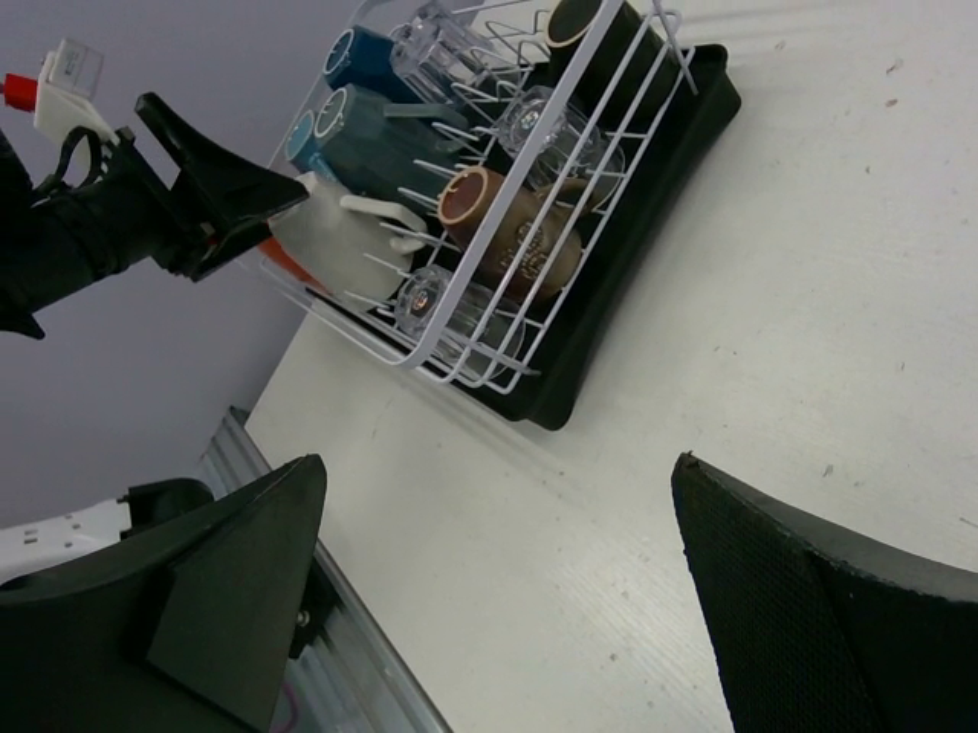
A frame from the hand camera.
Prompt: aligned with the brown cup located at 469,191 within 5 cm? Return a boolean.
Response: false

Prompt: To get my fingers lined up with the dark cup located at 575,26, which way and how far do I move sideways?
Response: 4.6 cm to the right

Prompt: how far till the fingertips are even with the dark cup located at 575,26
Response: about 31.4 cm

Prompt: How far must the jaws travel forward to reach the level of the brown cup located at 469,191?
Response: about 23.5 cm

